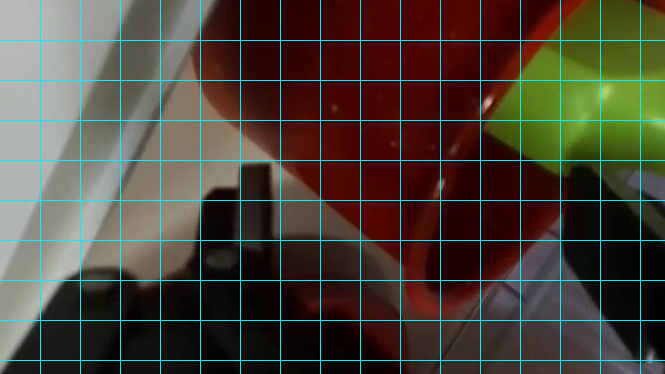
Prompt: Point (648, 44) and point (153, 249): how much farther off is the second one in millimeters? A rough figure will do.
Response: 68 mm

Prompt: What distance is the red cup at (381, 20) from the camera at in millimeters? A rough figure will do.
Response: 159 mm

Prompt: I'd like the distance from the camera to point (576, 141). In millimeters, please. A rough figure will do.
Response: 165 mm

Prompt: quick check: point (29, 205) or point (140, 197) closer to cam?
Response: point (29, 205)

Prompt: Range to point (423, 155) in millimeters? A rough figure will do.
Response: 153 mm

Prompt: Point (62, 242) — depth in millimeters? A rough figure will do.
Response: 146 mm

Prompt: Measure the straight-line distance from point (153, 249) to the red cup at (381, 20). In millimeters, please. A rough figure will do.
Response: 112 mm

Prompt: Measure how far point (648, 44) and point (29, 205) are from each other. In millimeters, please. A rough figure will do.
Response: 128 mm

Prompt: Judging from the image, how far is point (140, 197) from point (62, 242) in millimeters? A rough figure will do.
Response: 71 mm

